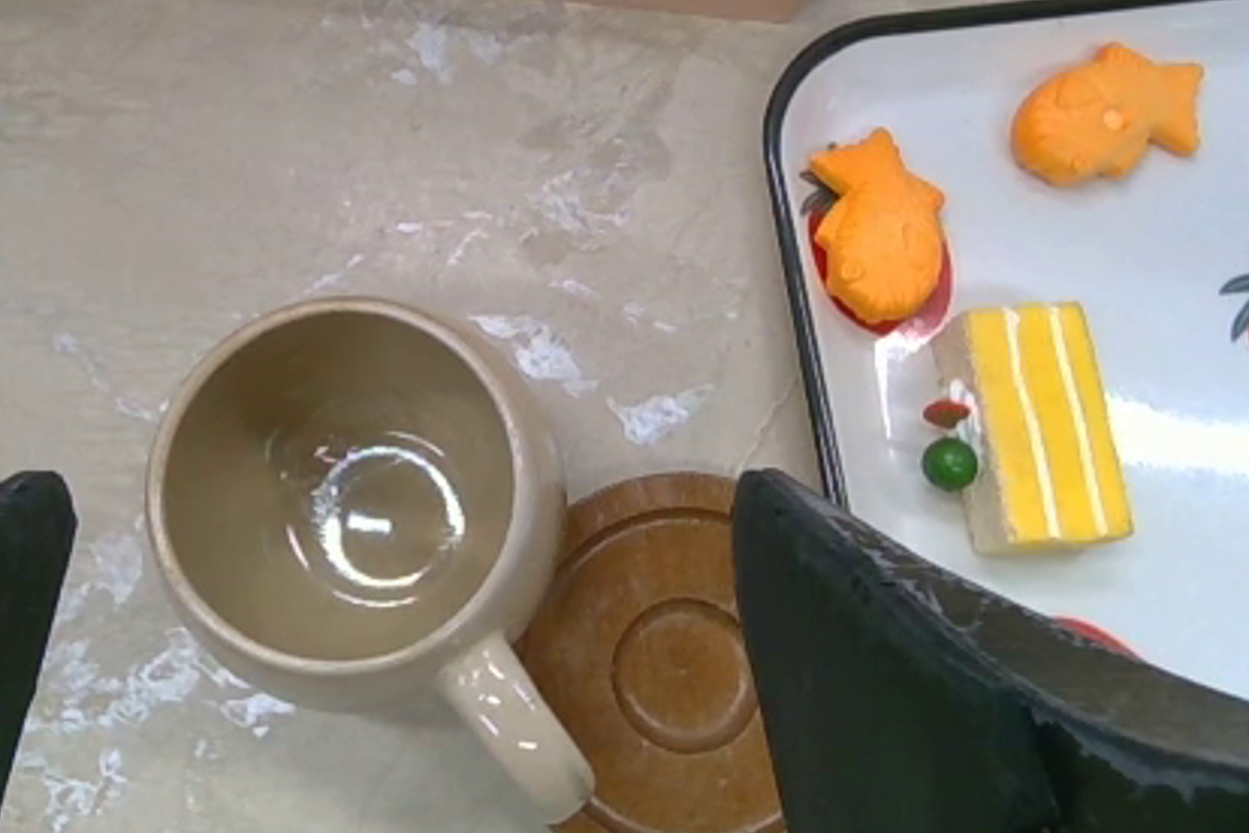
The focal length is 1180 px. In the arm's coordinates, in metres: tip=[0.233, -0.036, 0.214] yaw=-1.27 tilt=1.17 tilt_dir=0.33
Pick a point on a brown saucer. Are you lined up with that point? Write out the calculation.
Brown saucer: pixel (638, 659)
Going straight down, the gripper lands at: (455, 587)
Offset right in the image ≈ 0.045 m
Offset up in the image ≈ -0.012 m
Image right, in the arm's axes = (cos(yaw), sin(yaw)) = (cos(-1.27), sin(-1.27)) = (0.296, -0.955)
Image up, in the arm's axes = (-sin(yaw), cos(yaw)) = (0.955, 0.296)
Move = offset right × image right + offset up × image up = 0.045 × (0.296, -0.955) + (-0.012) × (0.955, 0.296) = (0.002, -0.047) m
Target = tip + move = (0.233, -0.036) + (0.002, -0.047) = (0.235, -0.083) m
Distance to move = √(0.002² + (-0.047)²) = 0.047 m
Lined up (within 0.02 m)? 0.047 ≥ 0.02, so no
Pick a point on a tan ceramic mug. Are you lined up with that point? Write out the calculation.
Tan ceramic mug: pixel (357, 502)
Going straight down, the gripper lands at: (455, 587)
Offset right in the image ≈ -0.032 m
Offset up in the image ≈ 0.031 m
Image right, in the arm's axes = (cos(yaw), sin(yaw)) = (cos(-1.27), sin(-1.27)) = (0.296, -0.955)
Image up, in the arm's axes = (-sin(yaw), cos(yaw)) = (0.955, 0.296)
Move = offset right × image right + offset up × image up = -0.032 × (0.296, -0.955) + 0.031 × (0.955, 0.296) = (0.020, 0.040) m
Target = tip + move = (0.233, -0.036) + (0.020, 0.040) = (0.253, 0.004) m
Distance to move = √(0.020² + 0.040²) = 0.045 m
Lined up (within 0.02 m)? 0.045 ≥ 0.02, so no
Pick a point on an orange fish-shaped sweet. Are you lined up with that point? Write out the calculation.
Orange fish-shaped sweet: pixel (1093, 116)
Going straight down, the gripper lands at: (455, 587)
Offset right in the image ≈ 0.186 m
Offset up in the image ≈ 0.140 m
Image right, in the arm's axes = (cos(yaw), sin(yaw)) = (cos(-1.27), sin(-1.27)) = (0.296, -0.955)
Image up, in the arm's axes = (-sin(yaw), cos(yaw)) = (0.955, 0.296)
Move = offset right × image right + offset up × image up = 0.186 × (0.296, -0.955) + 0.140 × (0.955, 0.296) = (0.189, -0.136) m
Target = tip + move = (0.233, -0.036) + (0.189, -0.136) = (0.422, -0.172) m
Distance to move = √(0.189² + (-0.136)²) = 0.233 m
Lined up (within 0.02 m)? 0.233 ≥ 0.02, so no
